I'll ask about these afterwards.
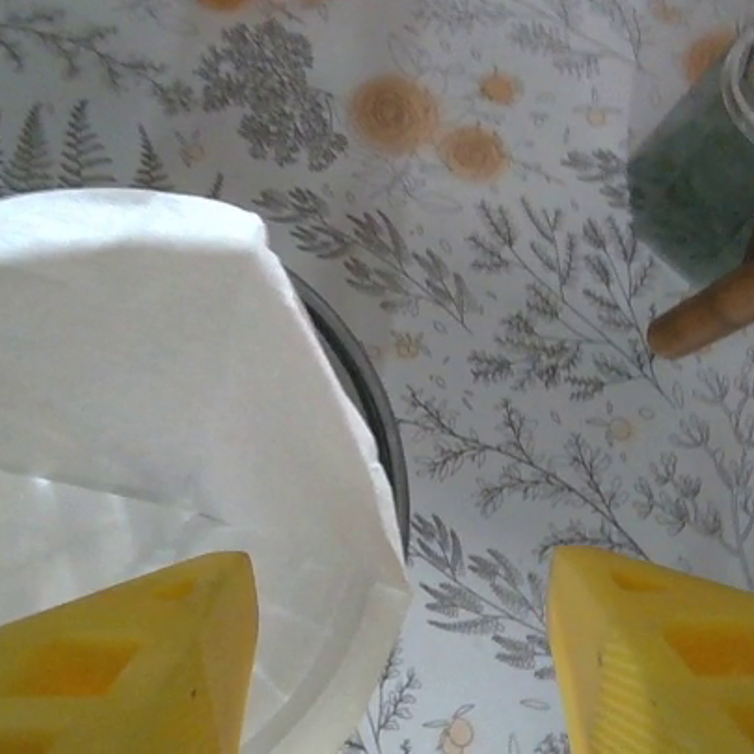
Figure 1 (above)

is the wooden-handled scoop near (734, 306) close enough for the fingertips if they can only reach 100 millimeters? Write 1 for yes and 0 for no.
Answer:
0
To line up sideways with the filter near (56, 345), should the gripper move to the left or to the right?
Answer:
Left.
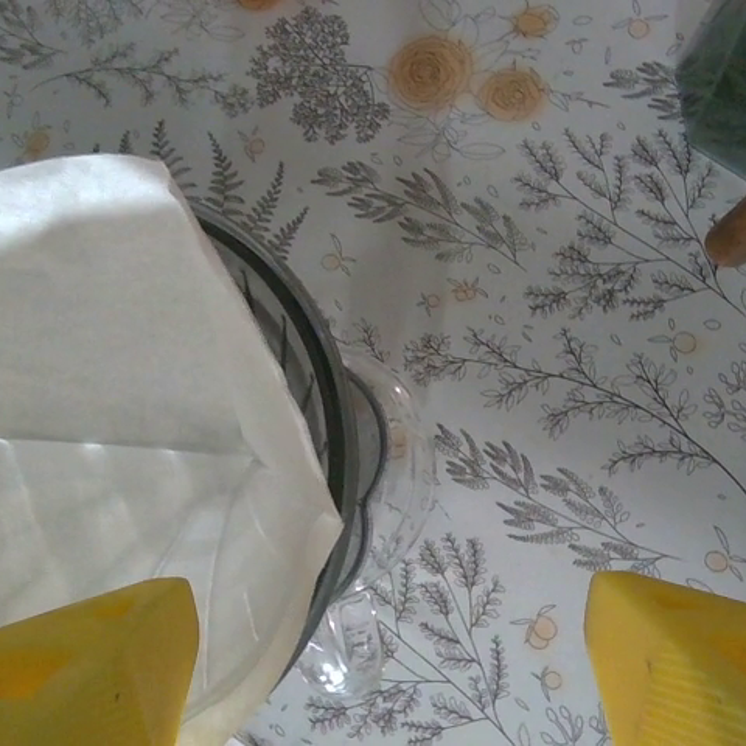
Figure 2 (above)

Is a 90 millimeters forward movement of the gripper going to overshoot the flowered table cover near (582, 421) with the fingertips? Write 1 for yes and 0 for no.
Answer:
0
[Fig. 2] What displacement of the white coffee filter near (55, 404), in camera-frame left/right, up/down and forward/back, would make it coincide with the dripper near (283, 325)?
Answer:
Right 54 millimeters, up 15 millimeters, back 29 millimeters.
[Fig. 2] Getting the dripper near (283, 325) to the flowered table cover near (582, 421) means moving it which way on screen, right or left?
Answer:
Right.
